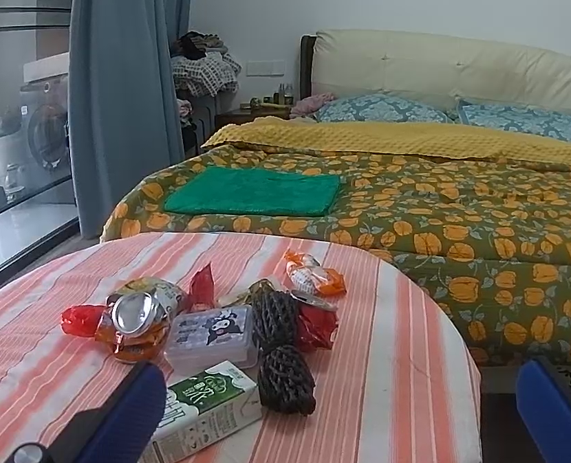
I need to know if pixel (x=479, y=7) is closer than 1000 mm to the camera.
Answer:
Nope
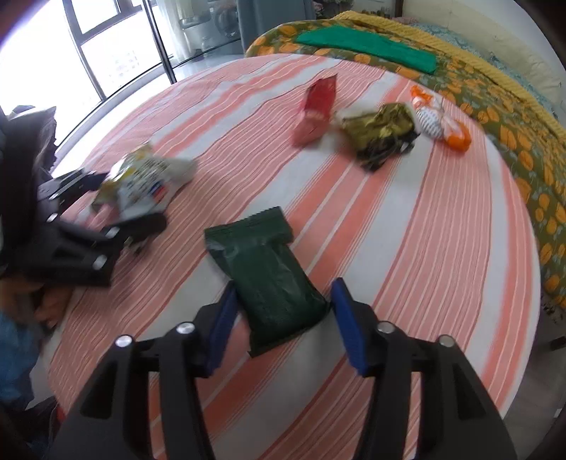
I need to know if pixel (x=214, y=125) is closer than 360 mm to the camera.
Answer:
Yep
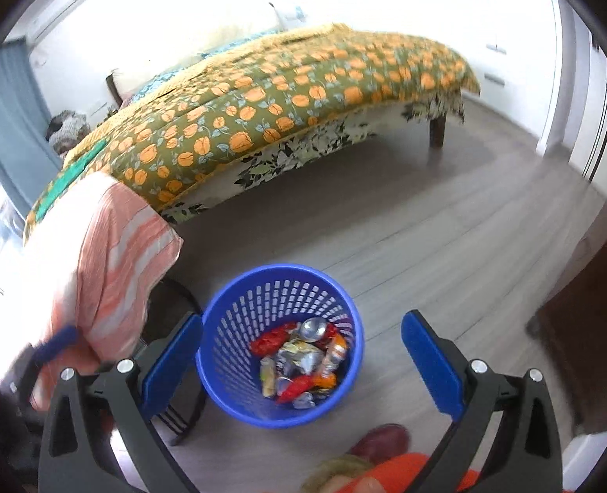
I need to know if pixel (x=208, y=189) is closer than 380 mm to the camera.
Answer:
Nope
